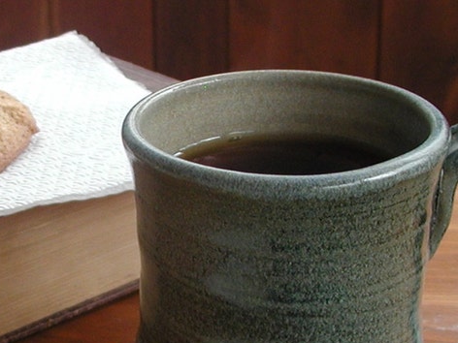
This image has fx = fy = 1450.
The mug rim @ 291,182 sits 36.5 centimetres from the camera.
